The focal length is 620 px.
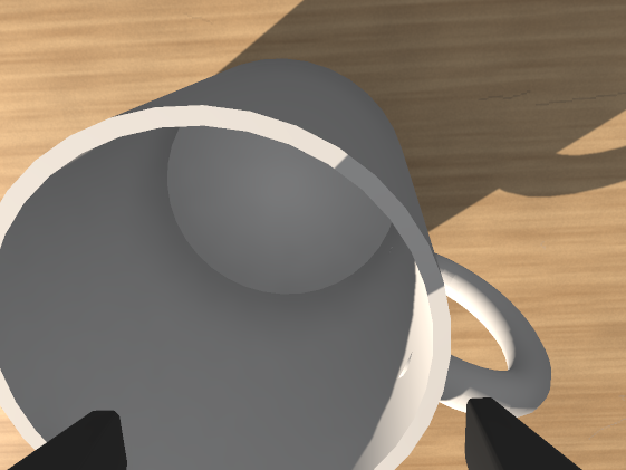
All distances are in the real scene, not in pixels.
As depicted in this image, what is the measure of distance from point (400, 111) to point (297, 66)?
0.130 feet

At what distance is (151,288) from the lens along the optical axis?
173mm

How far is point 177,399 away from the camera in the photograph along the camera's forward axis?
148 mm

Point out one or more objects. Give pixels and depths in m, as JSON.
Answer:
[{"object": "mug", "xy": [237, 296], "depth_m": 0.204}]

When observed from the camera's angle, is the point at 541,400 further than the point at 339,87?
No

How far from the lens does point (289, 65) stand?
6.73 inches

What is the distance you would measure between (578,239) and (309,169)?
0.093 metres

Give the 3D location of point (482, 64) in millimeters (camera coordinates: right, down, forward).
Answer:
(52, -52, 187)

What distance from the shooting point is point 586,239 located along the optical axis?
203 millimetres

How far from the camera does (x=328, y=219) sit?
203mm

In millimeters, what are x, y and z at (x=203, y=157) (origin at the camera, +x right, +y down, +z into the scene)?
(-34, -24, 199)

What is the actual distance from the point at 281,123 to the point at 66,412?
7.3 centimetres

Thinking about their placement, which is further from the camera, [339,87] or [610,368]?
[610,368]

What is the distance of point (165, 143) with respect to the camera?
188 mm

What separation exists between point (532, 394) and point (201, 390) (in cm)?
7.8

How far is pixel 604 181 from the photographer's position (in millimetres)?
196

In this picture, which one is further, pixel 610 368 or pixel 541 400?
pixel 610 368

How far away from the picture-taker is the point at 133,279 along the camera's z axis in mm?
166
